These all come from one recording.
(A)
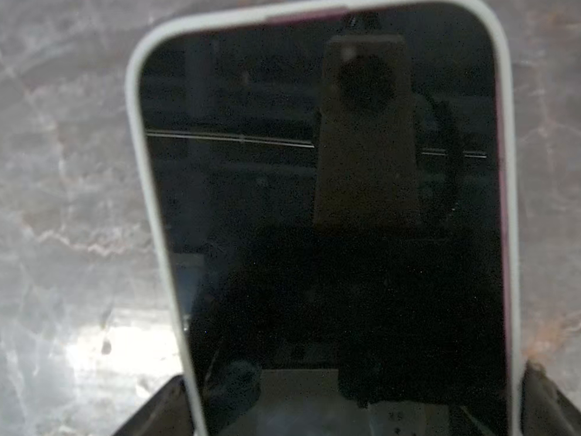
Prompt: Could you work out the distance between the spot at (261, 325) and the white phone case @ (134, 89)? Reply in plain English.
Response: The distance from the spot at (261, 325) to the white phone case @ (134, 89) is 5.6 cm.

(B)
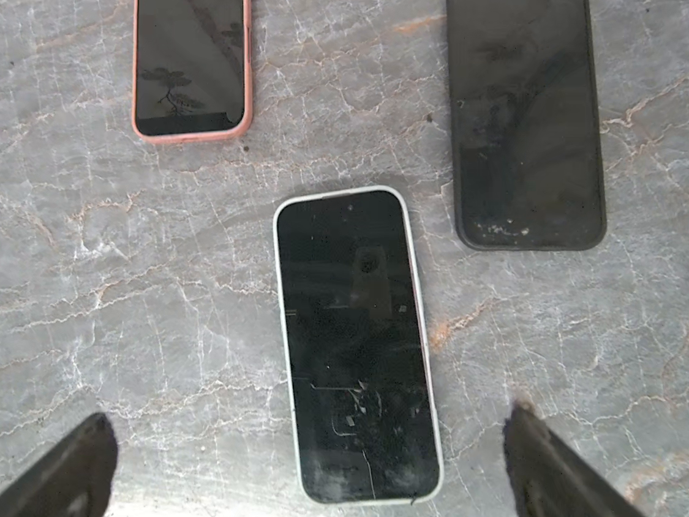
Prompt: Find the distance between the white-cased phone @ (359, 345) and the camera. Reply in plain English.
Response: The camera's distance to the white-cased phone @ (359, 345) comes out to 22.9 cm.

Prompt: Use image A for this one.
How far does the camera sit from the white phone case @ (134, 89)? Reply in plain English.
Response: The white phone case @ (134, 89) is at a depth of 9.0 cm.

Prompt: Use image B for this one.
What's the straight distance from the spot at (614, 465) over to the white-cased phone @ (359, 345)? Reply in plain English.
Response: As the crow flies, the spot at (614, 465) to the white-cased phone @ (359, 345) is 13.5 cm.

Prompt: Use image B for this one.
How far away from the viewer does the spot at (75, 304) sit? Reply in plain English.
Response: The spot at (75, 304) lies at roughly 24.3 cm from the camera.

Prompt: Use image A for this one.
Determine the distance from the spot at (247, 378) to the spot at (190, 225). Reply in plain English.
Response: The distance from the spot at (247, 378) to the spot at (190, 225) is 3.6 cm.

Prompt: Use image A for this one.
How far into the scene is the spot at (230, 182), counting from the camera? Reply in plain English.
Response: The distance between the lens and the spot at (230, 182) is 9.0 cm.

